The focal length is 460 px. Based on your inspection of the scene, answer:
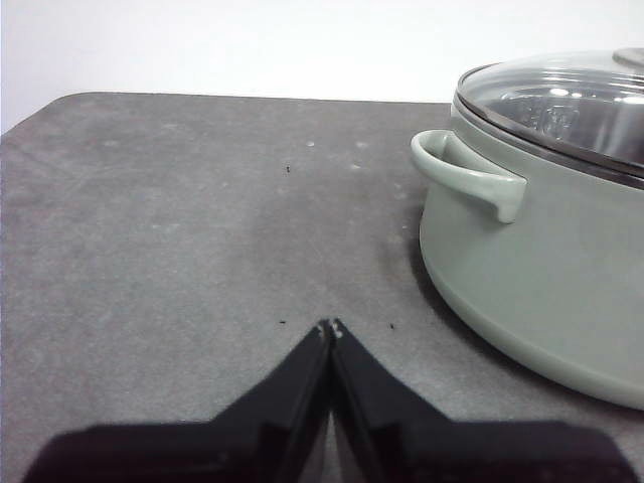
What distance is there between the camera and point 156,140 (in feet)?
1.84

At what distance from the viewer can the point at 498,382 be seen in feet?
0.87

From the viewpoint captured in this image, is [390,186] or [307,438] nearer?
[307,438]

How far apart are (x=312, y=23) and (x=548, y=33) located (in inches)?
14.61

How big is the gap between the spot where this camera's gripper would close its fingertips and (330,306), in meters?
0.18

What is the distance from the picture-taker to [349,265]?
1.175ft

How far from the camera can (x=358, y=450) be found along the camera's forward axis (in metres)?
0.08

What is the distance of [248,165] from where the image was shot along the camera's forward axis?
1.672 ft

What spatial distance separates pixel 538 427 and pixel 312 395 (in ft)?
0.16

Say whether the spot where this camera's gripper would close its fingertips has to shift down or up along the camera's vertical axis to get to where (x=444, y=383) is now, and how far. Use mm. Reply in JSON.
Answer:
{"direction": "down", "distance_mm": 55}

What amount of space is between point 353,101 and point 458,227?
532 mm

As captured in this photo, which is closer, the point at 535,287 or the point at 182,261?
the point at 535,287

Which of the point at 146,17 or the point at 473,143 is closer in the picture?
the point at 473,143

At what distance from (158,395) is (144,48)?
2.007 ft

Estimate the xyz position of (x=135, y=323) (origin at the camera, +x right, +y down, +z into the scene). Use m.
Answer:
(-0.123, 0.052, 0.292)

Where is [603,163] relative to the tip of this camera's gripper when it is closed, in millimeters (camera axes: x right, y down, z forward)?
(115, -60, 61)

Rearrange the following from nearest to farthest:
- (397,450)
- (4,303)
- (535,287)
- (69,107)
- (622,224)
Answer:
(397,450) → (622,224) → (535,287) → (4,303) → (69,107)

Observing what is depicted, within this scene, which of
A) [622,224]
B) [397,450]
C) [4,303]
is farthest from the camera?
[4,303]

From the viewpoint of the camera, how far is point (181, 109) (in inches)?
26.47

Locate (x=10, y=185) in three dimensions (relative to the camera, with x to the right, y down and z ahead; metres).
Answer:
(-0.306, -0.054, 0.440)

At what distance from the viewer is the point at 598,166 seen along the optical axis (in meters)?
0.20

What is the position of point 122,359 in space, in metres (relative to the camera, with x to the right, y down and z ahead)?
(-0.120, 0.068, 0.266)

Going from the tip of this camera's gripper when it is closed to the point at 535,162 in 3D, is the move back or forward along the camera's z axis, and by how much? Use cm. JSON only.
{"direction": "forward", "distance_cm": 7.9}

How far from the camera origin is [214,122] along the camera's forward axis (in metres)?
0.63

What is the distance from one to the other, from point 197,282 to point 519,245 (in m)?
0.22

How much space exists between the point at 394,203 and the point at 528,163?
0.23m

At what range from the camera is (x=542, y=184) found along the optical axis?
211 millimetres
